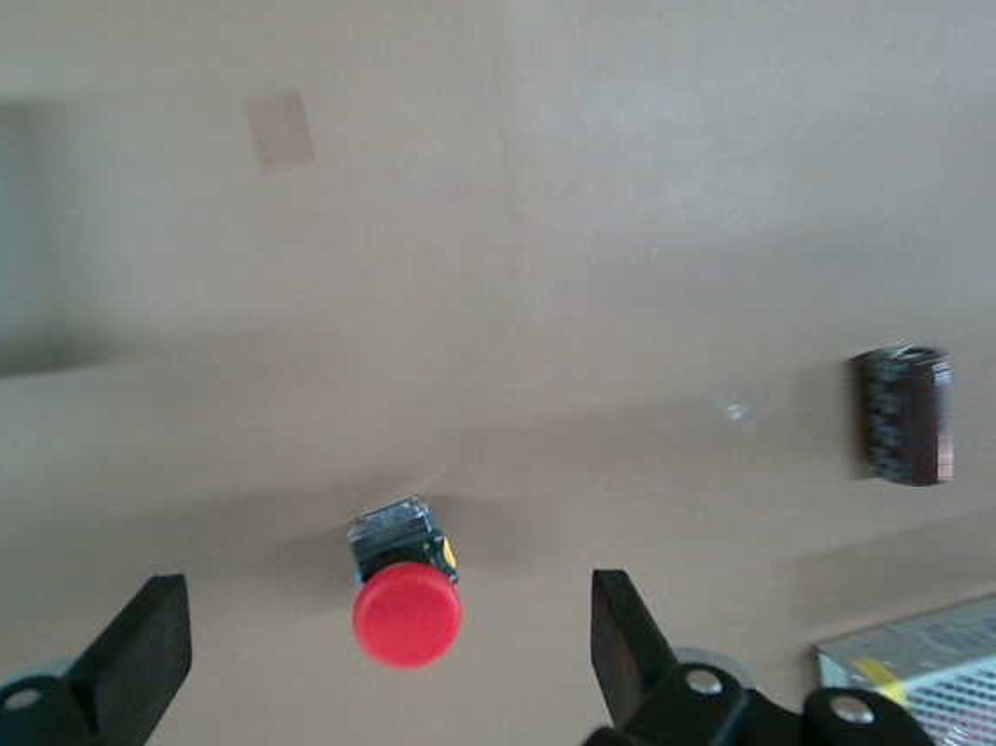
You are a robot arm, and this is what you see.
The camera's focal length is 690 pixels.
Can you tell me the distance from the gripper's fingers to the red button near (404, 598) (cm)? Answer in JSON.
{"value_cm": 8.5}

